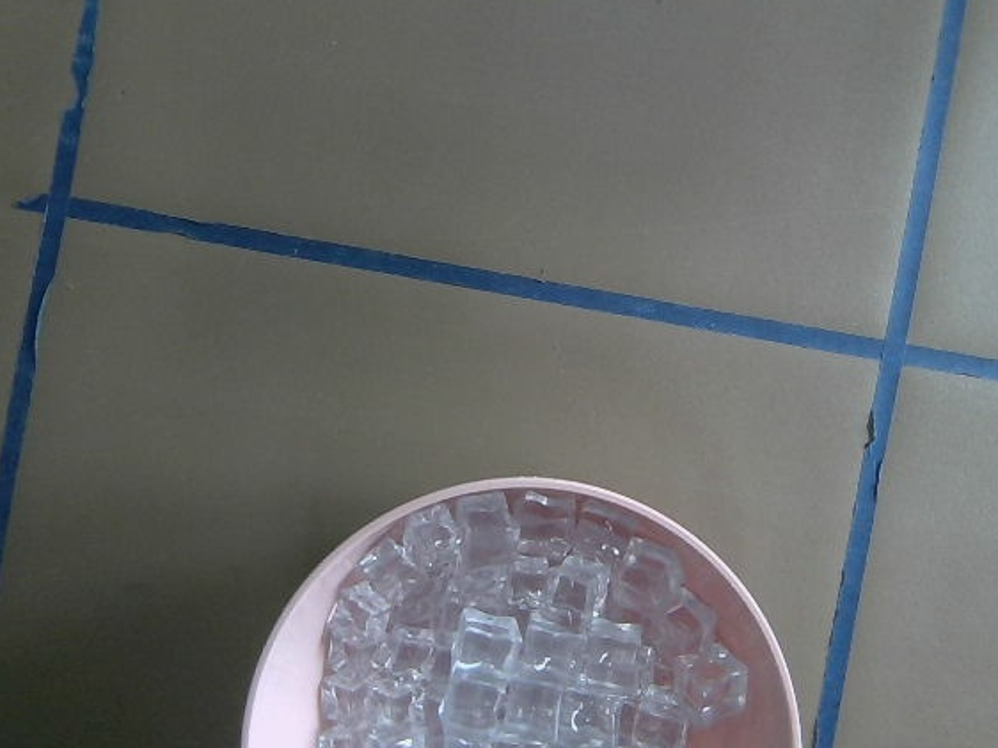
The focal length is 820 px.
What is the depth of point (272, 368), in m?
0.39
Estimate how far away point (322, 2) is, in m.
0.39
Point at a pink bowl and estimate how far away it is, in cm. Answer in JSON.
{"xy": [281, 713], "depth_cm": 31.7}
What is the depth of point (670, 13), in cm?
39.3
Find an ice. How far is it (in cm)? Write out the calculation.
Pixel: (711, 681)
Opposite edges: (679, 698), (747, 668)
Span in pixels = √((747 - 679)² + (698 - 668)²) = 74 px
True span ≈ 3.2 cm
Distance = focal length · true span / span in pixels = 820 · 3.2 / 74 = 35.5 cm
